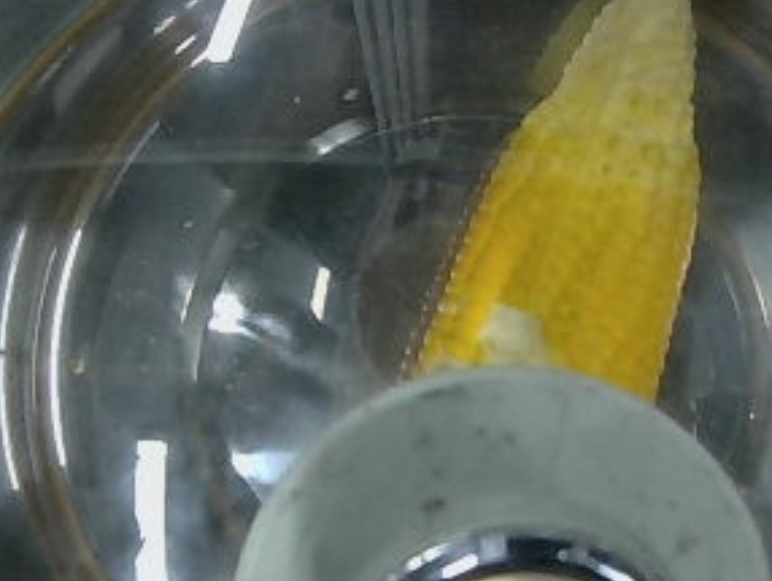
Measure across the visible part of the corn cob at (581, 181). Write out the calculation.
Physical span ≈ 4.0 cm
Opposite edges: (498, 161), (698, 210)
Span in pixels = √((698 - 498)² + (210 - 161)²) = 206 px
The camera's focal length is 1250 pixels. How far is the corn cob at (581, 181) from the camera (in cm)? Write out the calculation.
Distance = focal length · physical span / span in pixels = 1250 · 4.0 / 206 = 24.3 cm
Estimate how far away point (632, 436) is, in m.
0.167
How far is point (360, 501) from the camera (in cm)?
16.4
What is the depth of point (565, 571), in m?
0.139
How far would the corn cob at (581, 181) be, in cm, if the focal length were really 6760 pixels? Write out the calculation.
Distance = focal length · physical span / span in pixels = 6760 · 4.0 / 206 = 131.3 cm
